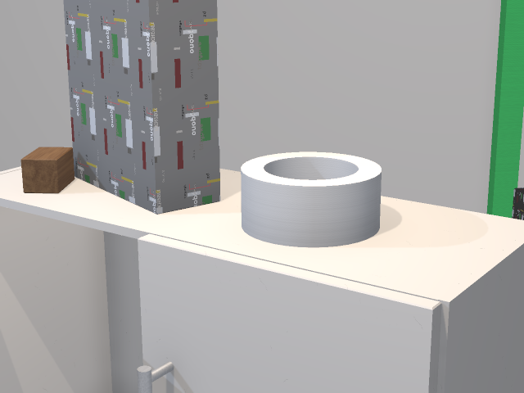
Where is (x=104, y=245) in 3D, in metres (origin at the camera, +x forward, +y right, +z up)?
(1.036, -0.182, -0.056)

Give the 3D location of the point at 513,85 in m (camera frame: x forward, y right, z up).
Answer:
(3.672, 1.028, 0.453)

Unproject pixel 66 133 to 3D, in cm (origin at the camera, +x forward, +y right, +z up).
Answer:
(430.2, -93.4, 30.0)

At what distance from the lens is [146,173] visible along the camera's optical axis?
764mm

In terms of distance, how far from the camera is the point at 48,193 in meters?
0.828

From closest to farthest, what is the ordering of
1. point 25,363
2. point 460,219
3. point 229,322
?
1. point 229,322
2. point 460,219
3. point 25,363

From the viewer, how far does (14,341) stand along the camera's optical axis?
945 mm

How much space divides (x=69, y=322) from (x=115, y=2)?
0.406 meters

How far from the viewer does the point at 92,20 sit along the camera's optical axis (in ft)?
2.613

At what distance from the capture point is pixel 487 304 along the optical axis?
637mm

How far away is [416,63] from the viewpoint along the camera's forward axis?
3.775 meters

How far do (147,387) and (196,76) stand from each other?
0.847 feet

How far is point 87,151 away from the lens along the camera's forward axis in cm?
85.2

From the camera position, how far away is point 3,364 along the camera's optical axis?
93.8 cm

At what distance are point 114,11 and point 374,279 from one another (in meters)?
0.329

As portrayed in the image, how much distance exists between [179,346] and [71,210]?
0.161 m

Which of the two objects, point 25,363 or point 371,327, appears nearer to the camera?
point 371,327

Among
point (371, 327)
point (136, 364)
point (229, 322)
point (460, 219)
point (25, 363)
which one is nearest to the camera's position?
point (371, 327)

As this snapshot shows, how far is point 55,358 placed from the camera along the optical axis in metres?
0.999

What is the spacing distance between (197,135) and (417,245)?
0.213 metres

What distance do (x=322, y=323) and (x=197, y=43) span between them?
269 mm

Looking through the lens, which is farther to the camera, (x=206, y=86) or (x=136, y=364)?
(x=136, y=364)
